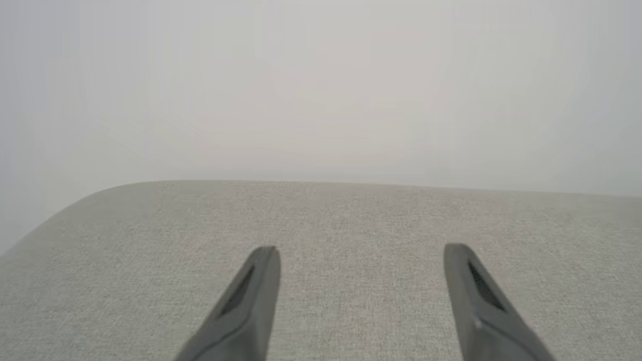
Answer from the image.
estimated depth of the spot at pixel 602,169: 68.2 cm
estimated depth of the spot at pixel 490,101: 64.5 cm
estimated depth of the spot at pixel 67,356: 28.5 cm
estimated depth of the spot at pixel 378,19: 60.5 cm
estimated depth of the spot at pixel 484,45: 61.0 cm
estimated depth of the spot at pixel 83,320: 31.7 cm
